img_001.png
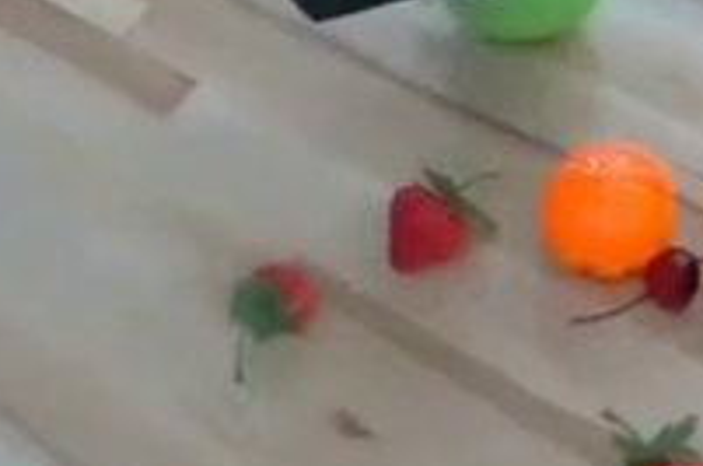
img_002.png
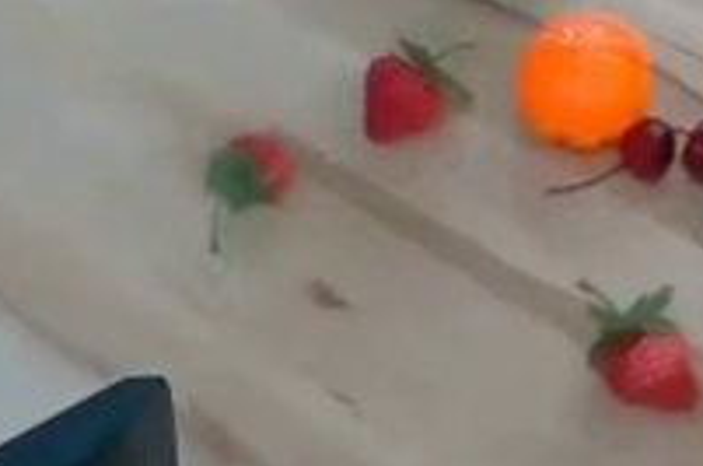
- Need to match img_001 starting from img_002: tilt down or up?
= up
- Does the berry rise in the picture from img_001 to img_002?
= yes
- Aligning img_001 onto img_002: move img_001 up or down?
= up
